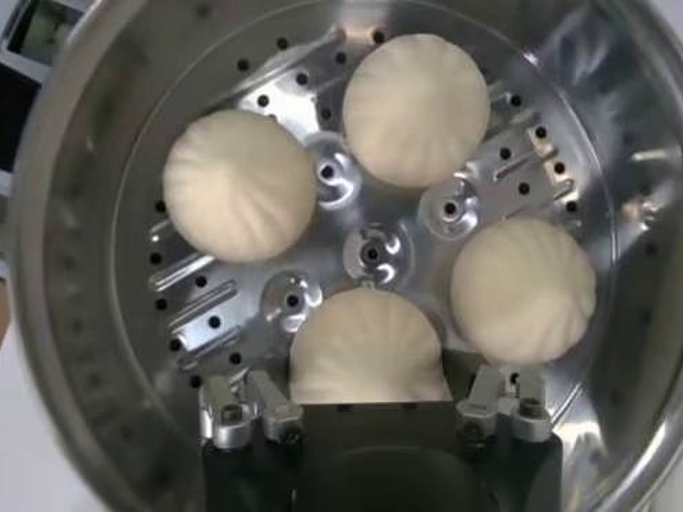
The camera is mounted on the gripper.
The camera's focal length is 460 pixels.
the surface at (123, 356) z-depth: 23.8 cm
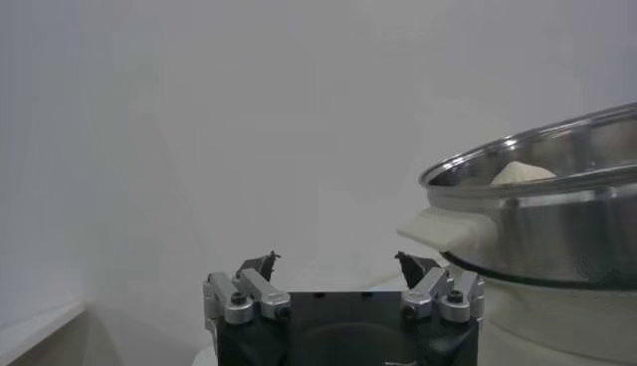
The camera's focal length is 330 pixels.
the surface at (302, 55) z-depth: 59.5 cm
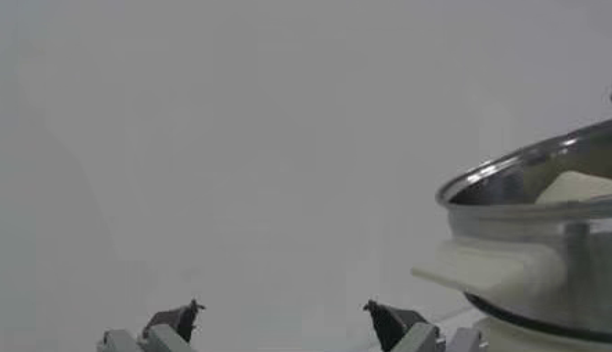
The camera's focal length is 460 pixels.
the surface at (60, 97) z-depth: 56.6 cm
